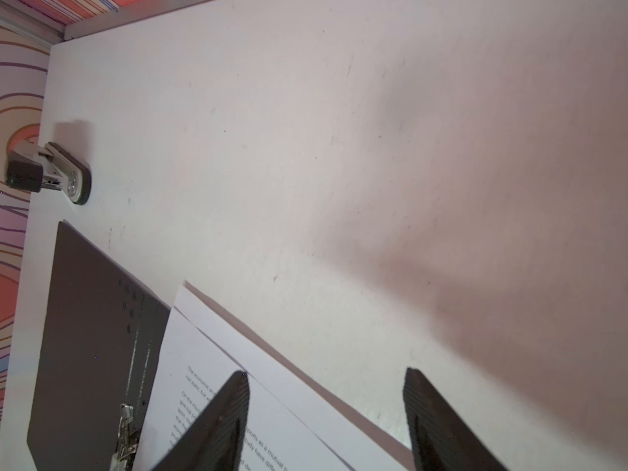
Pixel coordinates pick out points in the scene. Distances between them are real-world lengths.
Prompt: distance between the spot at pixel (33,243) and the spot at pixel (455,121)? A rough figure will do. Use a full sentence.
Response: The vector from the spot at pixel (33,243) to the spot at pixel (455,121) has a length of 60 centimeters.

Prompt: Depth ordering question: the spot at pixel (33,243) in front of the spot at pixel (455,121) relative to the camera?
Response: No.

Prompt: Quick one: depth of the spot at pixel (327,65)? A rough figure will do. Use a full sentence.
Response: The photo places the spot at pixel (327,65) at a depth of 14 centimeters.

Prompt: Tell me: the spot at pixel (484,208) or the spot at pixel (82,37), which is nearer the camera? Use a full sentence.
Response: Looking at the spot at pixel (484,208) and the spot at pixel (82,37), what sits nearer the lens is the spot at pixel (484,208).

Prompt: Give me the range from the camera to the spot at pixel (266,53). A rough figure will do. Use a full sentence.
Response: The spot at pixel (266,53) is at a depth of 17 centimeters.

